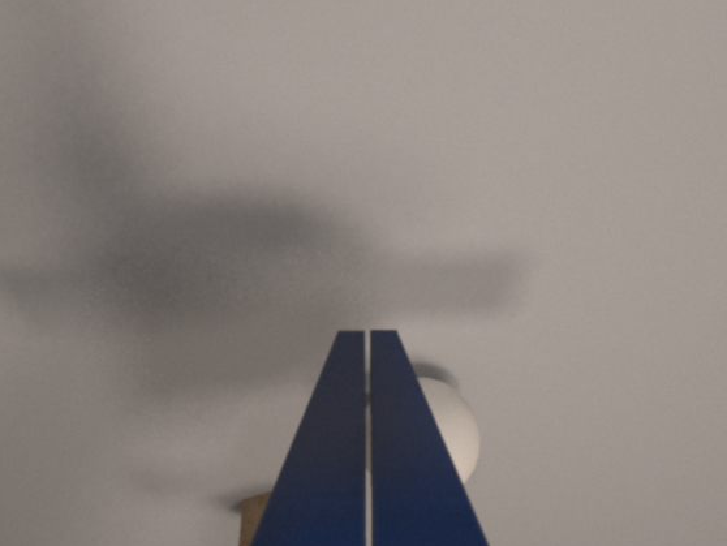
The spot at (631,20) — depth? Approximately 116 millimetres.
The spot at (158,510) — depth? Approximately 300 millimetres.
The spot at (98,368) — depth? Approximately 202 millimetres.
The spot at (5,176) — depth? Approximately 140 millimetres.
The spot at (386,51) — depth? Approximately 119 millimetres.
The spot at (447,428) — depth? Approximately 188 millimetres.
